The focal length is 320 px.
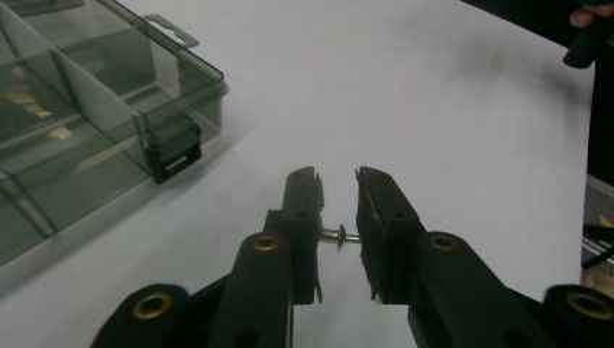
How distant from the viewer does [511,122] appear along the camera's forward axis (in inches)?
10.56

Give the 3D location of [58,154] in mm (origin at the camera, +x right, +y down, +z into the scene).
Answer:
(-89, -7, 111)

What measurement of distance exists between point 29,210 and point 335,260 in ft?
0.415

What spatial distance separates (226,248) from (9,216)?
79 mm

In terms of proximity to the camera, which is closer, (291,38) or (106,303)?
(106,303)

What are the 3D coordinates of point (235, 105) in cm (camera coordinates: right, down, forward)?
(-4.8, -4.6, 21.0)

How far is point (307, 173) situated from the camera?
92mm

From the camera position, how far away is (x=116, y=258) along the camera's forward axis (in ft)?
0.437

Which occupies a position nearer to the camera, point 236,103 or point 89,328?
point 89,328

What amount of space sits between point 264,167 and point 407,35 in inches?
9.69

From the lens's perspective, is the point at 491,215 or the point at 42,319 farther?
the point at 491,215

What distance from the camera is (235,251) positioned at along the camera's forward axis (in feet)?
0.481

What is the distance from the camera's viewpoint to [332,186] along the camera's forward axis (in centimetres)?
18.4

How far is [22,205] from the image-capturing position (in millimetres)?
111

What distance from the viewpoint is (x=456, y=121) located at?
0.252 m

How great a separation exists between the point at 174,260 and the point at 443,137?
0.199 meters

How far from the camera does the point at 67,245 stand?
13.2 centimetres
